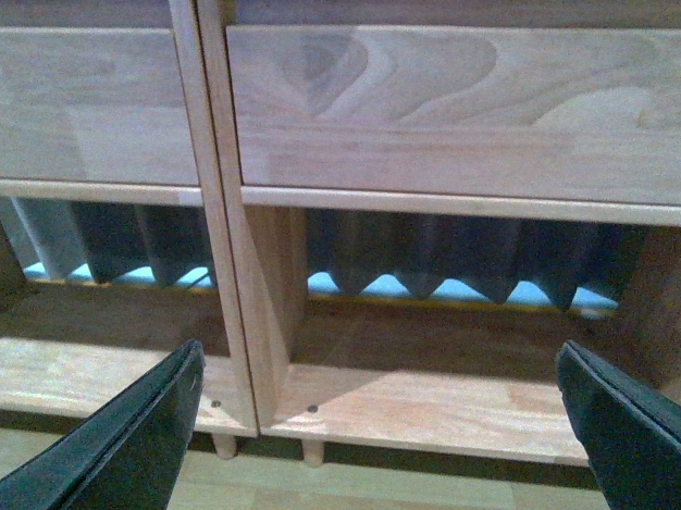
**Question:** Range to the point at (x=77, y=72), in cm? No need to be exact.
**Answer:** 37 centimeters

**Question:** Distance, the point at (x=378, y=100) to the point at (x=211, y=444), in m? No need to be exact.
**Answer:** 0.62 meters

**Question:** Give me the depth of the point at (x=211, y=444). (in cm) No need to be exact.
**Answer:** 71 centimeters

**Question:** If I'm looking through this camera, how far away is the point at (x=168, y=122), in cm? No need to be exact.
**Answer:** 38 centimeters

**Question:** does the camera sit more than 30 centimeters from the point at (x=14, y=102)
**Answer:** Yes

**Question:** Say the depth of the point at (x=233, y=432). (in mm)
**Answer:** 627 millimeters

